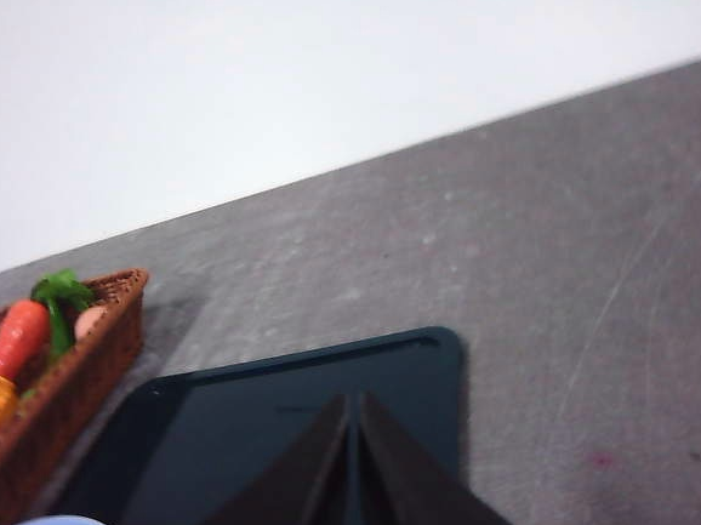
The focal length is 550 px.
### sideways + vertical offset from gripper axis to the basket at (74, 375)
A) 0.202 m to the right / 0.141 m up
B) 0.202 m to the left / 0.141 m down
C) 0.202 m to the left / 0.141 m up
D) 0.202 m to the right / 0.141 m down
B) 0.202 m to the left / 0.141 m down

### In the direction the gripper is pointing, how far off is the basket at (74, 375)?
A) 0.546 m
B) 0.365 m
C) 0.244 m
C) 0.244 m

